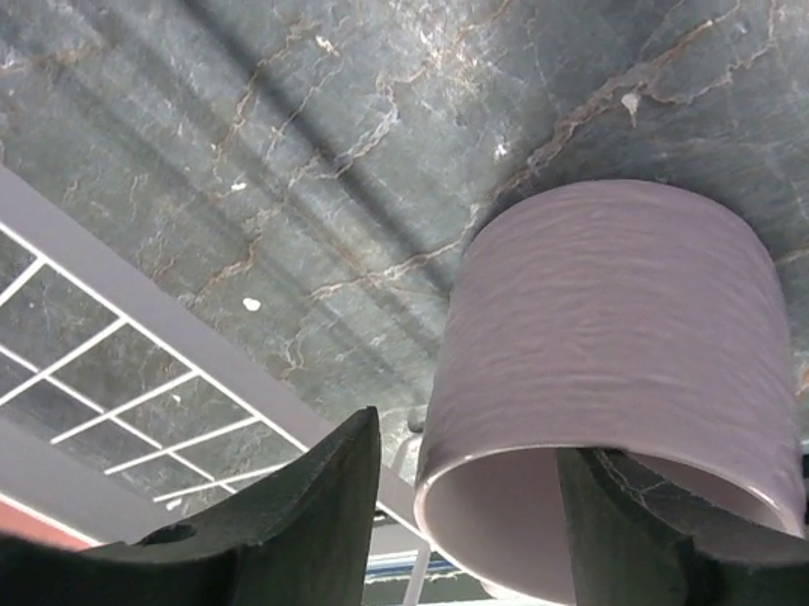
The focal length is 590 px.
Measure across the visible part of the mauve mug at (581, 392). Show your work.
True span ~ 9.2 cm
Edge pixels: (428, 408), (792, 372)
Apparent span = sqrt((792 - 428)**2 + (408 - 372)**2) = 366 px
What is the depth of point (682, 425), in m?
0.120
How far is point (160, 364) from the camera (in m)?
0.274
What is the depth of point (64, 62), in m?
0.168
